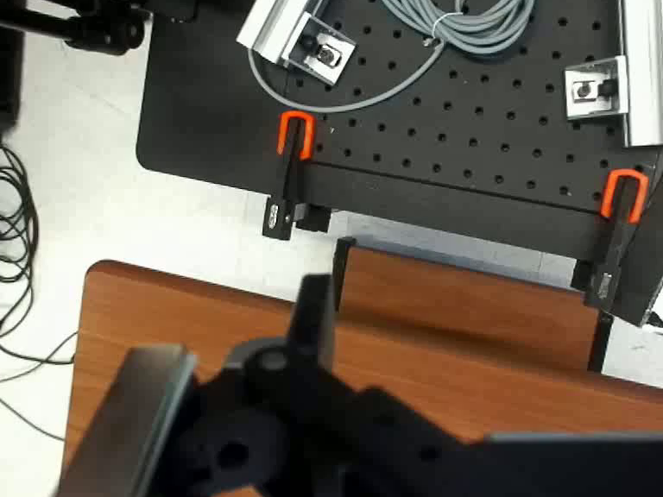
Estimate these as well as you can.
- what is distance of the brown table near x=401, y=361 to the camera
Answer in a sentence.
- The photo places the brown table near x=401, y=361 at a depth of 505 mm.
- What's the as-the-crow-flies distance from the brown table near x=401, y=361 to the point at x=640, y=410? Answer in a sentence.
- The point at x=640, y=410 lies at a distance from the brown table near x=401, y=361 of about 182 mm.
- Which of these is closer to the viewer: the point at x=148, y=444 or the point at x=618, y=385? Answer in a sentence.
- Of the point at x=148, y=444 and the point at x=618, y=385, the lower depth value goes to the point at x=148, y=444.
- camera to the point at x=211, y=147 distance pls
Answer in a sentence.
- Measured from the camera, the point at x=211, y=147 is 607 mm away.
